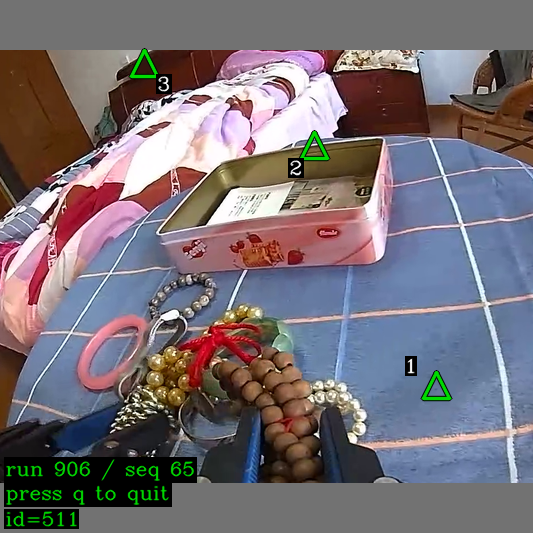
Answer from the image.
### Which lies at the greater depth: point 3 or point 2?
Point 3.

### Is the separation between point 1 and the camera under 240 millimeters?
Yes.

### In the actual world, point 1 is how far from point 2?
Approx. 278 millimeters.

